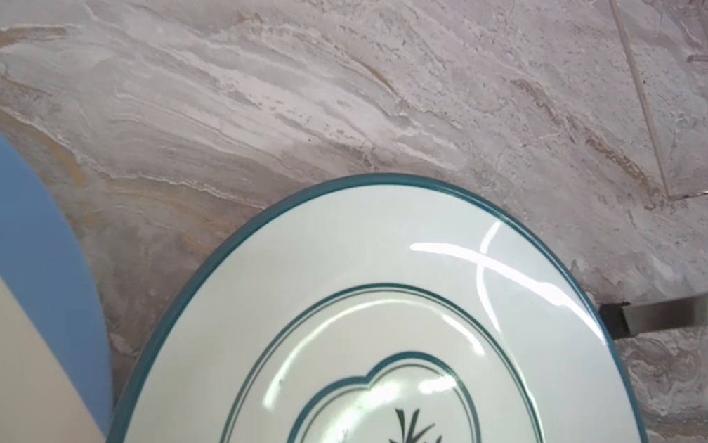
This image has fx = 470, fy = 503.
So how far is the point at x=415, y=98 from the point at x=431, y=71, in millimeters? No need to be exact. Digits only.
19
The point at x=298, y=361 and the point at x=415, y=98: which is further from the camera?
point at x=415, y=98
How far back from the point at x=321, y=323 is the point at x=564, y=368 along the optical axis, in millimeters? No need to be exact. Digits only.
38
Which of the point at x=401, y=354 and the point at x=431, y=71 is at the greater distance from the camera?
point at x=431, y=71
Where along the depth axis is the point at x=278, y=244, counting from the camera, in millimeters? No need to be exact. Digits only.
149
How far is the point at x=321, y=323 located from the point at x=278, y=244, in millimeters? No need to be exact. Digits only.
33
Taking depth into account, what's the distance between the point at x=564, y=368 and the point at x=401, y=354, in millimeters? No need to be exact. Digits only.
73
